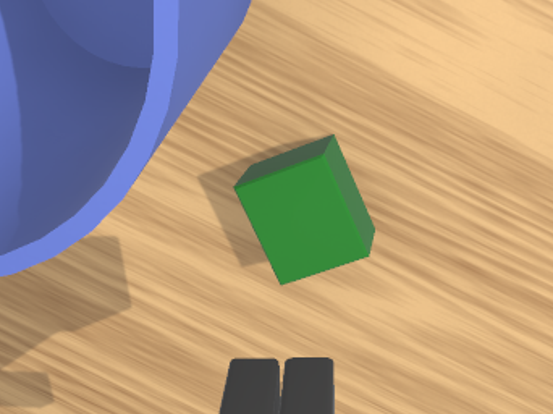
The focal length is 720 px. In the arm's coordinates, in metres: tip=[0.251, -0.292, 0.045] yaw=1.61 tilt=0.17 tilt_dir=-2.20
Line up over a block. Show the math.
Block: pixel (306, 211)
Where the gripper would land: (338, 245)
Offset right in the picture ≈ -0.007 m
Offset up in the picture ≈ 0.008 m
Picture right, in the arm's axes = (cos(yaw), sin(yaw)) = (cos(1.61), sin(1.61)) = (-0.039, 0.999)
Picture up, in the arm's axes = (-sin(yaw), cos(yaw)) = (-0.999, -0.039)
Move = offset right × picture right + offset up × picture up = -0.007 × (-0.039, 0.999) + 0.008 × (-0.999, -0.039) = (-0.008, -0.007) m
Target = tip + move = (0.251, -0.292) + (-0.008, -0.007) = (0.243, -0.299) m
Distance to move = √((-0.008)² + (-0.007)²) = 0.011 m
Already lined up (within 0.02 m)? 0.011 < 0.02, so yes
